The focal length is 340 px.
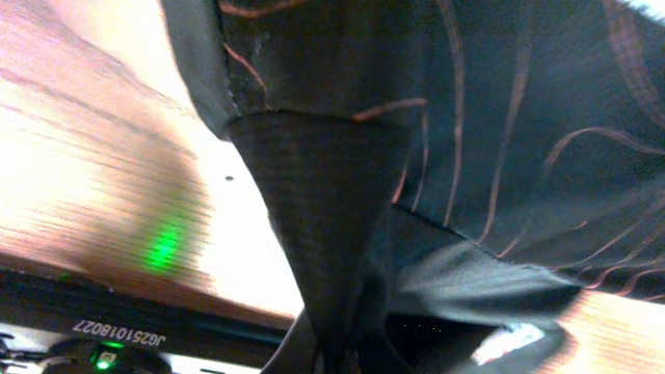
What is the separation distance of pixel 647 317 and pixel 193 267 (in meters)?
0.270

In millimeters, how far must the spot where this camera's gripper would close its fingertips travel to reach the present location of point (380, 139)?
61

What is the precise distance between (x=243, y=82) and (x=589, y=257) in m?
0.179

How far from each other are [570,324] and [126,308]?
0.272 m

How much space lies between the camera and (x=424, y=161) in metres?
0.135

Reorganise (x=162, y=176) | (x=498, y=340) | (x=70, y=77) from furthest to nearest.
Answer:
1. (x=498, y=340)
2. (x=162, y=176)
3. (x=70, y=77)

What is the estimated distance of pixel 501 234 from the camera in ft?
0.512

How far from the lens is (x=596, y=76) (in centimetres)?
11.6

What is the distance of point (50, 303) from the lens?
0.182 meters

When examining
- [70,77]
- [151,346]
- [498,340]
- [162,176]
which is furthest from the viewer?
[498,340]

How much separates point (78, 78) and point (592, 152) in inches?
7.64

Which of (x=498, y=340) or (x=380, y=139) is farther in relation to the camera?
(x=498, y=340)

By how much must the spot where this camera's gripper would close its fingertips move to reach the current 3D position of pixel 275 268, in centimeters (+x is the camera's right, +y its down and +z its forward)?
(-3.1, 1.0, 8.6)

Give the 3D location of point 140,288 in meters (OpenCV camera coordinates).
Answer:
(-0.114, 0.059, 0.196)

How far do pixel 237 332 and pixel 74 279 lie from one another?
0.322 feet

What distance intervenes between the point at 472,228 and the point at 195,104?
0.128 metres

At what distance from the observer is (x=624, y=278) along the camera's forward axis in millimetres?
177

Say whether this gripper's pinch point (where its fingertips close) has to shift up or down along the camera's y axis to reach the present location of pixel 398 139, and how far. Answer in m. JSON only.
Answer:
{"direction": "up", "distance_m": 0.052}

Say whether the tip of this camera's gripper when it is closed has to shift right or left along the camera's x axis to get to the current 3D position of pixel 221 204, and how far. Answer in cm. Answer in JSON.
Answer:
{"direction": "left", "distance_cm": 5.0}

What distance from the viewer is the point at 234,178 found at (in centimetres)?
14.2

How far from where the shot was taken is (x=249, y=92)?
0.379ft

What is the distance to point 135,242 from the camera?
0.555 feet

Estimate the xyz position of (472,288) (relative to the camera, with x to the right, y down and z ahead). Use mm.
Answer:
(75, 55, 184)

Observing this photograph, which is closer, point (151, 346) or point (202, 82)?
point (202, 82)

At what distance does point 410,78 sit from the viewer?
114mm

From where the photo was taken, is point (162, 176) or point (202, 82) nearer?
point (202, 82)

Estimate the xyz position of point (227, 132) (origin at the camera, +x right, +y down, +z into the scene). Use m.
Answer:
(-0.040, -0.021, 0.127)
